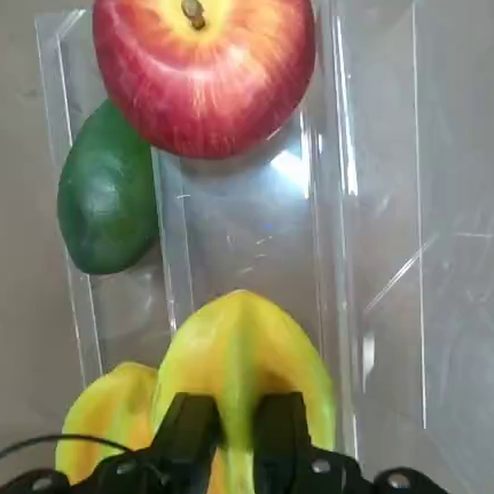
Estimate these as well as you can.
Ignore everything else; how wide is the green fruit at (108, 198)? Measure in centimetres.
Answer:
4.9 cm.
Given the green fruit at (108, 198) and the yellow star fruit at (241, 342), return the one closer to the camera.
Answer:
The yellow star fruit.
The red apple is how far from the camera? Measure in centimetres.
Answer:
13.6 cm.
